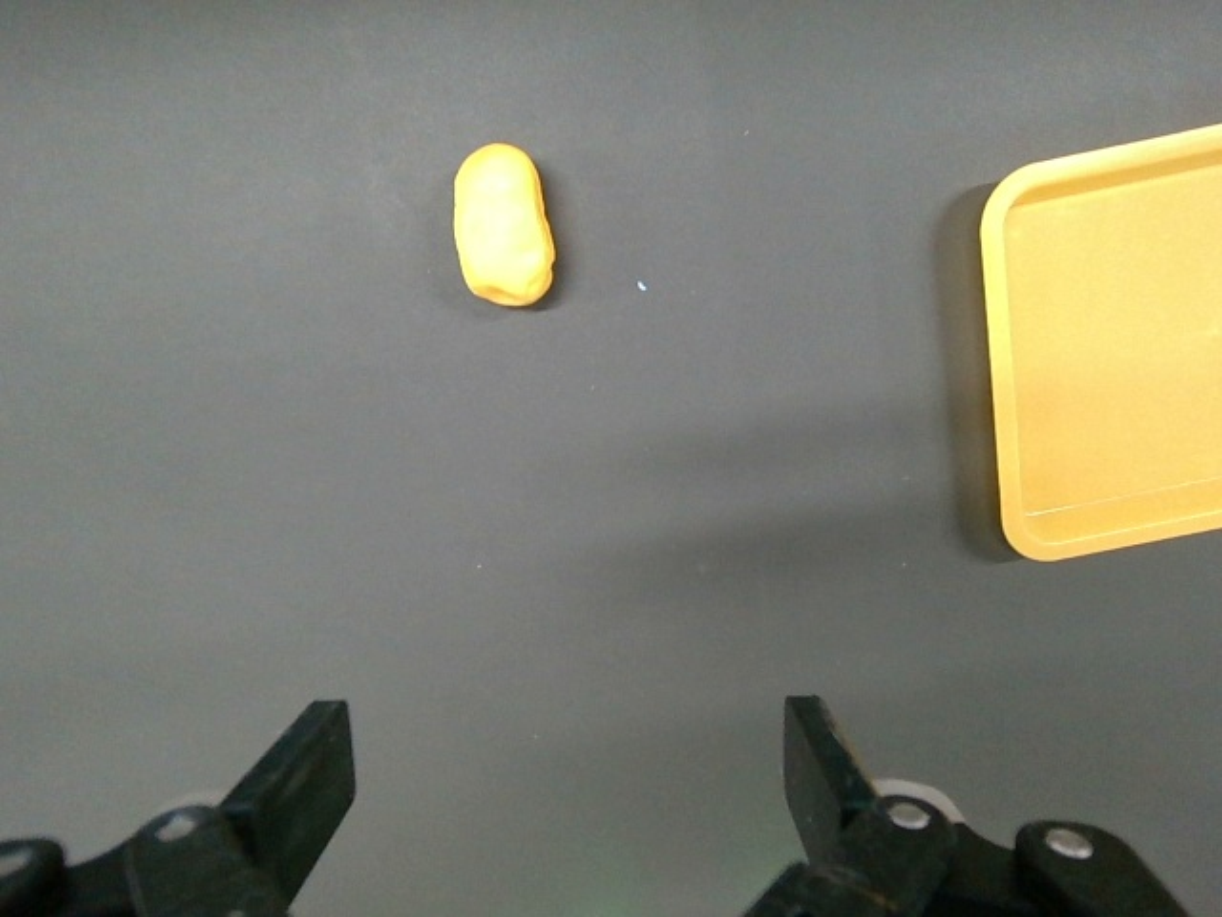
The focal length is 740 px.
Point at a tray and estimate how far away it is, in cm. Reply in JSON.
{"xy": [1116, 342], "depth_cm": 50.0}
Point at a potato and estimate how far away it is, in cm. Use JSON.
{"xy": [505, 224], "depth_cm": 43.0}
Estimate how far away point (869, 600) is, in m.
0.545
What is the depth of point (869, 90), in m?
0.461
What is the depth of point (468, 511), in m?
0.522
